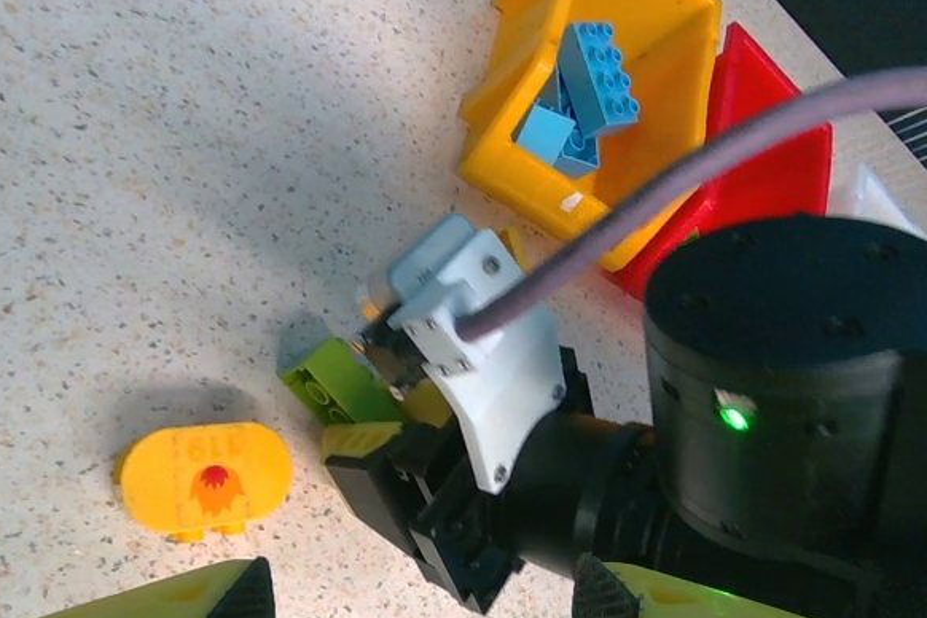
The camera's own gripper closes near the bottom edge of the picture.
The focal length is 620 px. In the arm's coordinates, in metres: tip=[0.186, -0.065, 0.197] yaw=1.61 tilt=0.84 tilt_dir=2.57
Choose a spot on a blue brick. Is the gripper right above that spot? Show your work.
Blue brick: at (593, 75)
Where the gripper would land: (194, 526)
Error right in the image ≈ 0.203 m
Error up in the image ≈ 0.249 m
Image right, in the arm's axes = (cos(yaw), sin(yaw)) = (cos(1.61), sin(1.61)) = (-0.039, 0.999)
Image up, in the arm's axes = (-sin(yaw), cos(yaw)) = (-0.999, -0.039)
Move = error right · image right + error up · image up = 0.203 · (-0.039, 0.999) + 0.249 · (-0.999, -0.039) = (-0.257, 0.193) m
New position = tip + move = (0.186, -0.065) + (-0.257, 0.193) = (-0.071, 0.128) m
Length of the move = √((-0.257)² + 0.193²) = 0.321 m
Lined up (within 0.02 m)? 0.321 ≥ 0.02, so no
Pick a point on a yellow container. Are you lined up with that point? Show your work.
Yellow container: at (666, 27)
Where the gripper would land: (194, 526)
Error right in the image ≈ 0.267 m
Error up in the image ≈ 0.304 m
Image right, in the arm's axes = (cos(yaw), sin(yaw)) = (cos(1.61), sin(1.61)) = (-0.039, 0.999)
Image up, in the arm's axes = (-sin(yaw), cos(yaw)) = (-0.999, -0.039)
Move = error right · image right + error up · image up = 0.267 · (-0.039, 0.999) + 0.304 · (-0.999, -0.039) = (-0.314, 0.255) m
New position = tip + move = (0.186, -0.065) + (-0.314, 0.255) = (-0.128, 0.190) m
Length of the move = √((-0.314)² + 0.255²) = 0.405 m
Lined up (within 0.02 m)? 0.405 ≥ 0.02, so no
